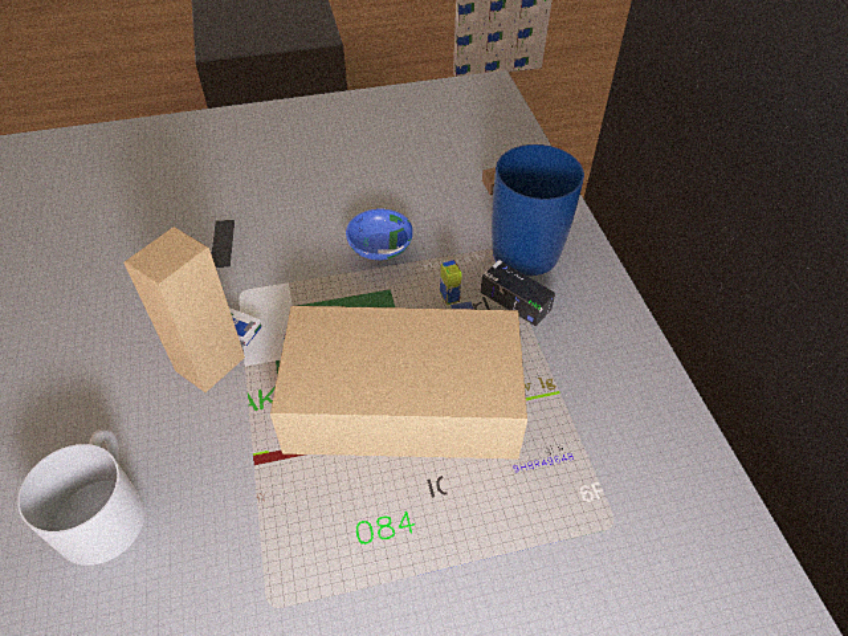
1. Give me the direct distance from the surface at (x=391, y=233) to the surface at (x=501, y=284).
17.2 centimeters
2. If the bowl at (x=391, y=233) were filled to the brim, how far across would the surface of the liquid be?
7.7 centimeters
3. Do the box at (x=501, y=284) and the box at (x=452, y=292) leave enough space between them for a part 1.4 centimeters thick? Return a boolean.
true
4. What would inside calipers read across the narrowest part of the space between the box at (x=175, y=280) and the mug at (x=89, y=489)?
9.4 centimeters
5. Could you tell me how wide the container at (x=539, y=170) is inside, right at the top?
9.3 centimeters
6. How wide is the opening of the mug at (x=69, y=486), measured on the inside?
7.7 centimeters
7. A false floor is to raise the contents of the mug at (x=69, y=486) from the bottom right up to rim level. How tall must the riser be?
6.5 centimeters
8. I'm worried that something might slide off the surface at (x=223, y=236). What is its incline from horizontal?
0°
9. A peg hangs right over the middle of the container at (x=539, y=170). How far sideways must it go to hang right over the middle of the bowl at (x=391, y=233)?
18.2 centimeters
